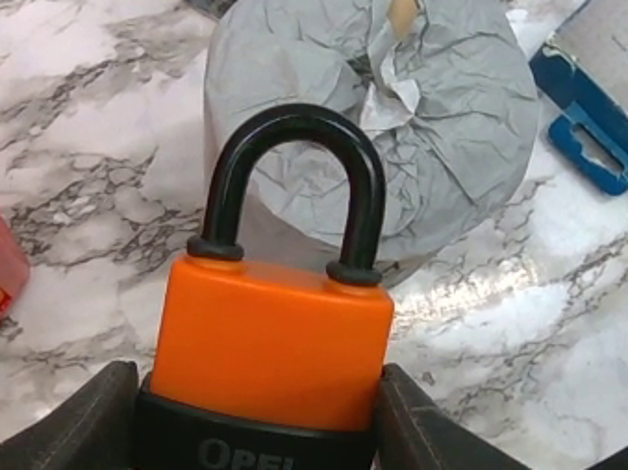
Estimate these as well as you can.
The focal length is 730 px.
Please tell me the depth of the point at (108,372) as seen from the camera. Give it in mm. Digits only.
137
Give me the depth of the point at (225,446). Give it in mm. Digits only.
127
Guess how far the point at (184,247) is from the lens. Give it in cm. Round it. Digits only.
35
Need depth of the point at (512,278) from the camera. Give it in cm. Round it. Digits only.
37
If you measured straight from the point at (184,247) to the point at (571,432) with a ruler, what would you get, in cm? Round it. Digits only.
21
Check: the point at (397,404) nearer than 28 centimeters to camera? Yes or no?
Yes.
